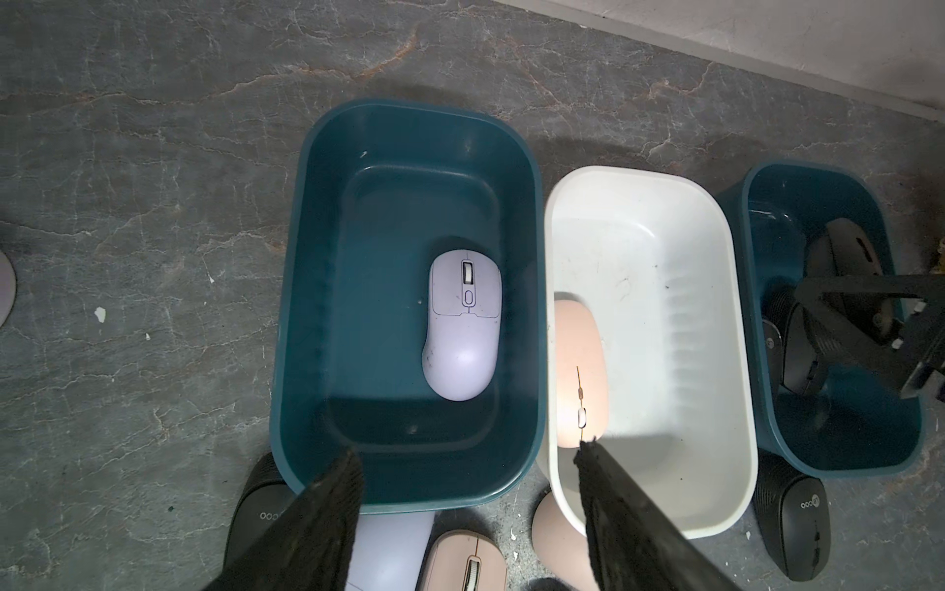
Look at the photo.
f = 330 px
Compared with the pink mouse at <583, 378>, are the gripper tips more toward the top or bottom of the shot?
bottom
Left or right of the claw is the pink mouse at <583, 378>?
right
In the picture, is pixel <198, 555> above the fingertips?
no
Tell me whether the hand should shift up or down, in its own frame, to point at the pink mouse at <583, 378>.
down
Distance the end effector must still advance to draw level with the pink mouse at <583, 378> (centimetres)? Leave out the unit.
13.9
